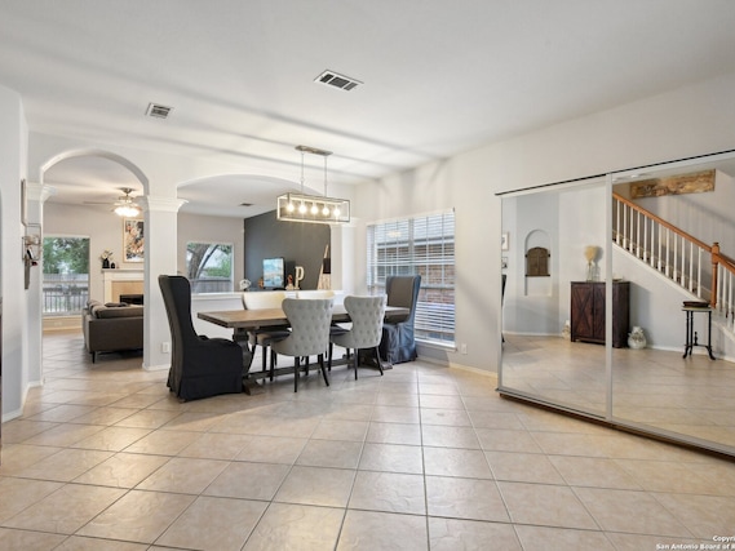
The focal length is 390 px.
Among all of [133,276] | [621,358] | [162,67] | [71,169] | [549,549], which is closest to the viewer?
[549,549]

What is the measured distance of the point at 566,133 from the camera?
387 centimetres

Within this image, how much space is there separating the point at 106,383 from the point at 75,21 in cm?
349

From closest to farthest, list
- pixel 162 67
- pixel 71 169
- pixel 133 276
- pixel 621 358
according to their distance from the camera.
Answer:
pixel 162 67
pixel 621 358
pixel 71 169
pixel 133 276

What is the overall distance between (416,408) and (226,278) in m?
8.52

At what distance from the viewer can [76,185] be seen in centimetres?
663

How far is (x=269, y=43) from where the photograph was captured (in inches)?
98.1

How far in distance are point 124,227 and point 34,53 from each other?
7253 mm

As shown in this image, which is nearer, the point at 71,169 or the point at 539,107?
the point at 539,107

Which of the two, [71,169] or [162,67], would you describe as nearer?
[162,67]

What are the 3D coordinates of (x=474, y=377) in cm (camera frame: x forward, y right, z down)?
(460, 123, 118)

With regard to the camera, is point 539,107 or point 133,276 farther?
point 133,276

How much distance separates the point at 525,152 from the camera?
4238 millimetres

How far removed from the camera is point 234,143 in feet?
14.5

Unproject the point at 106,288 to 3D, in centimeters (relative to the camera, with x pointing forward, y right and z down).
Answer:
(859, -584, 29)

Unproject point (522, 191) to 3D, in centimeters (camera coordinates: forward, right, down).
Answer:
(382, 148, -80)

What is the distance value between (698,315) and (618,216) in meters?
1.09

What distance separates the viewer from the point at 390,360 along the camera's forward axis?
517 cm

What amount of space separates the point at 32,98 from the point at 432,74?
331cm

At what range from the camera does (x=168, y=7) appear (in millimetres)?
2132

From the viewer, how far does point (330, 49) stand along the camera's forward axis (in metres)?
2.58

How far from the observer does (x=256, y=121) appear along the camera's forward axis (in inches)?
150

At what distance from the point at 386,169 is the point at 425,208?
81cm
